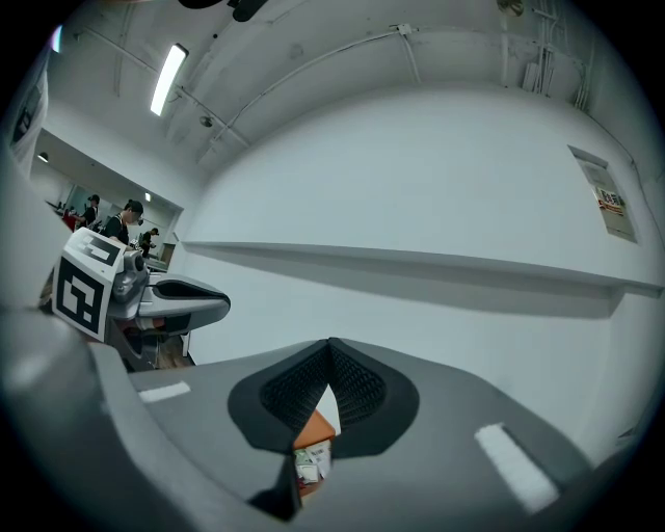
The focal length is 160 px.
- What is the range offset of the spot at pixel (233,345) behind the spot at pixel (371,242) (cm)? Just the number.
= 45.1
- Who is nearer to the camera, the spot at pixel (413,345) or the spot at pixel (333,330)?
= spot at pixel (413,345)
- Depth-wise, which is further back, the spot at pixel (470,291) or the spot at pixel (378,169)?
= spot at pixel (378,169)
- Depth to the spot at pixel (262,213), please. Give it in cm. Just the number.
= 97.2
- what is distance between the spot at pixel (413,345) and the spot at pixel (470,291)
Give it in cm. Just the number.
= 30.6
